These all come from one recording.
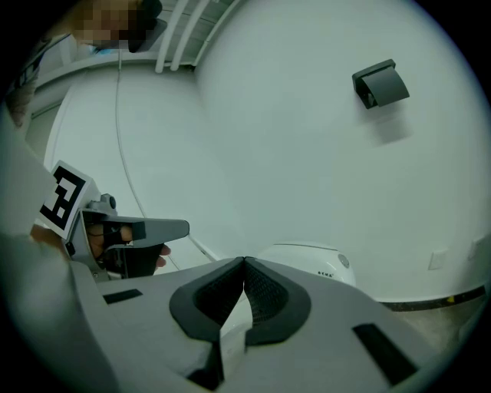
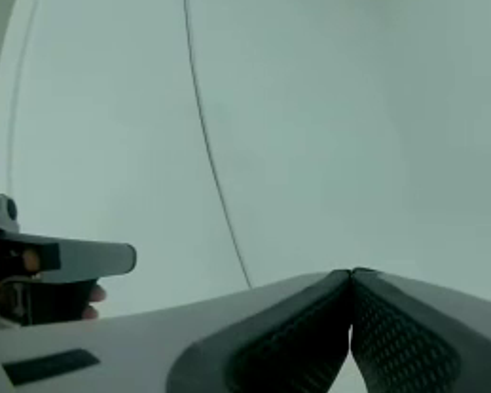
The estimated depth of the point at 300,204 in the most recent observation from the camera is 101.5 centimetres.
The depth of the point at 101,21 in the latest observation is 98.6 centimetres.
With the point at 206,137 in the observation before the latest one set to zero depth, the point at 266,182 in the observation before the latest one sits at -31.2 centimetres.
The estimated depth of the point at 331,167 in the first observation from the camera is 42.5 centimetres.
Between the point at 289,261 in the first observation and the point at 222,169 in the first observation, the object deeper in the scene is the point at 222,169 in the first observation.
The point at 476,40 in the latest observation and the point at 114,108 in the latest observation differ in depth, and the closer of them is the point at 476,40 in the latest observation.
